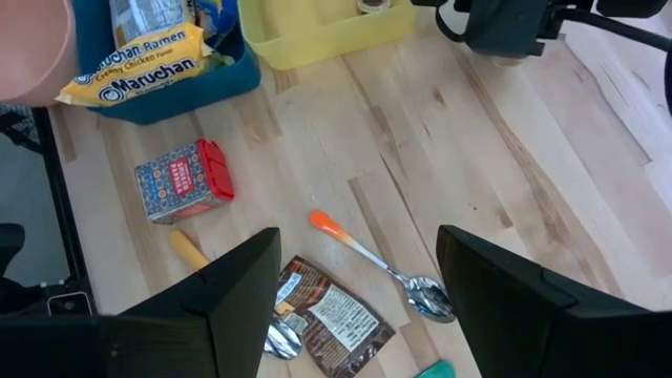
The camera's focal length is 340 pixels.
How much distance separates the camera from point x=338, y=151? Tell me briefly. In camera coordinates, point x=338, y=151 has a depth of 37.4 cm.
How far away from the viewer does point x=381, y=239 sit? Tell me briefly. The distance from the camera to point x=381, y=239 is 35.0 cm.
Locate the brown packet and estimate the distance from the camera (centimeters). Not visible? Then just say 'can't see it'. x=334, y=316, 33.6 cm
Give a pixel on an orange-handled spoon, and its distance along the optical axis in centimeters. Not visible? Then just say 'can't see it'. x=378, y=266, 34.6 cm
